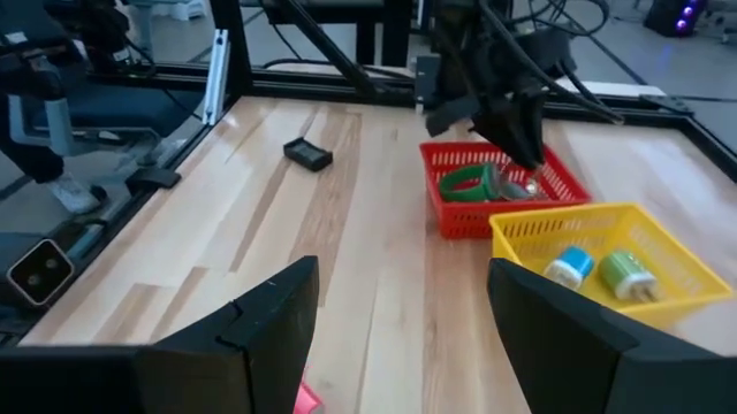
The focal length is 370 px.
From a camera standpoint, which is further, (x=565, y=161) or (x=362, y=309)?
(x=565, y=161)

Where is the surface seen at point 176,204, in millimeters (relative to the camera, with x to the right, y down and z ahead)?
(-220, -6, 426)

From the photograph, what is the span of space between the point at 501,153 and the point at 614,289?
18.8 cm

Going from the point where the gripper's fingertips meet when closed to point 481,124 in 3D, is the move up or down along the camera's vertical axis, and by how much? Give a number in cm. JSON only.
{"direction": "up", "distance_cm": 10.9}

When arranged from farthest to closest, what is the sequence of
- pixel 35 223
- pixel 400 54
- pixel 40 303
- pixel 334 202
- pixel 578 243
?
pixel 35 223
pixel 400 54
pixel 334 202
pixel 578 243
pixel 40 303

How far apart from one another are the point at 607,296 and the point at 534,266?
6.6 cm

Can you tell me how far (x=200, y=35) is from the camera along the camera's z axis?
10.513ft

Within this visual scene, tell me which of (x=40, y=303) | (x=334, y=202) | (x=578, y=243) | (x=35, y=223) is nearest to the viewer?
(x=40, y=303)

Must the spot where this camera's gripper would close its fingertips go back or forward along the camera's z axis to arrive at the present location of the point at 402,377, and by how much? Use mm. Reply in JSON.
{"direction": "forward", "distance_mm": 173}

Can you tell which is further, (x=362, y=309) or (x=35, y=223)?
(x=35, y=223)

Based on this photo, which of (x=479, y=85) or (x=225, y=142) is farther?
(x=225, y=142)

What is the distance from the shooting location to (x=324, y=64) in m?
0.723

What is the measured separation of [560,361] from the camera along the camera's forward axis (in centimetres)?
7.2

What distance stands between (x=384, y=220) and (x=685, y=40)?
498.6 centimetres

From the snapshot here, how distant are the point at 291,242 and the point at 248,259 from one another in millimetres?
46

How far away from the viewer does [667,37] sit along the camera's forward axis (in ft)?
12.678

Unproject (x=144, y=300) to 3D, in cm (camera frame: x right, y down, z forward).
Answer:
(-19.8, 8.1, 32.7)

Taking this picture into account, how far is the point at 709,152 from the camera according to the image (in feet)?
1.739

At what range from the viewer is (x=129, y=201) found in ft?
1.401

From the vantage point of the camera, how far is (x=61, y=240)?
12.96 inches

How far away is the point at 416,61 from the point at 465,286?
0.451 meters

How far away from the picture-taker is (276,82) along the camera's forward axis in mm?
657

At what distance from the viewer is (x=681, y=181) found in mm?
486

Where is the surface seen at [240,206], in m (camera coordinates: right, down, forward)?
(-0.146, -0.003, 0.426)

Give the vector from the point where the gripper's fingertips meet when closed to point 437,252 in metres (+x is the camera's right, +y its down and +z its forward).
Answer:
(0.059, 0.026, 0.271)

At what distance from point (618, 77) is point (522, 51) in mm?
3329

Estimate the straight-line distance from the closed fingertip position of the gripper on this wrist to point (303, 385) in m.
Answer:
0.181
